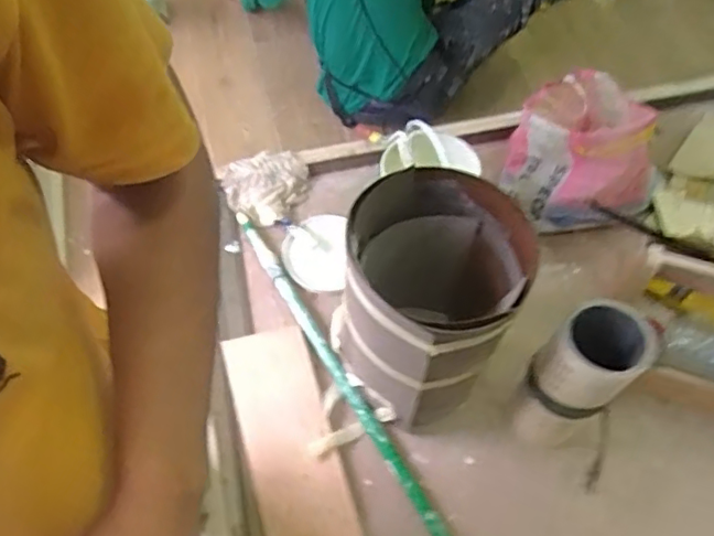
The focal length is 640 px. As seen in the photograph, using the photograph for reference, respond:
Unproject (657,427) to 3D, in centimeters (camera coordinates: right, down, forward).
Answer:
(50.8, 27.1, 109.9)

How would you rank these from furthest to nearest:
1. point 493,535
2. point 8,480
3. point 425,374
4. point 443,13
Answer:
1. point 443,13
2. point 493,535
3. point 425,374
4. point 8,480

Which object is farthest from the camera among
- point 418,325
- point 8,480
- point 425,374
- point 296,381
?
point 296,381

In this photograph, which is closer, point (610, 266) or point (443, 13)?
point (610, 266)

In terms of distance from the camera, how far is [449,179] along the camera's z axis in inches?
37.40

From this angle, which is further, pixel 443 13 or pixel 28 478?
pixel 443 13

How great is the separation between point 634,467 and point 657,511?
0.07m

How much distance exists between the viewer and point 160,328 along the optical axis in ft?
1.24

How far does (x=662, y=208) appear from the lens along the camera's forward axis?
1.42 m

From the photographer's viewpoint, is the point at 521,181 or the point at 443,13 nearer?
the point at 521,181

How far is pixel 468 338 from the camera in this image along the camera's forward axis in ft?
2.63

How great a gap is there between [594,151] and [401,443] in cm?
62.1

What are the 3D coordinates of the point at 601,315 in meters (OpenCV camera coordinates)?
(0.326, 0.065, 0.874)

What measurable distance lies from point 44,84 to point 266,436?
88.8 centimetres

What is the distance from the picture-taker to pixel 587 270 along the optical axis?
1281 millimetres

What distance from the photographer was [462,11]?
73.88 inches

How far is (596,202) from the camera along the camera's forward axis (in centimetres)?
123.1

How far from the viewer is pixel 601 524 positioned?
1.01 m

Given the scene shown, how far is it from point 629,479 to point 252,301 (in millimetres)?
716

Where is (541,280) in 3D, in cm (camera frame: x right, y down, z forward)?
(37.0, 2.7, 131.2)

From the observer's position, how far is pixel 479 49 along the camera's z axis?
1.88 meters

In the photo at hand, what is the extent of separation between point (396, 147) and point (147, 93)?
89.6 centimetres

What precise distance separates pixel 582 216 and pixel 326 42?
3.087ft
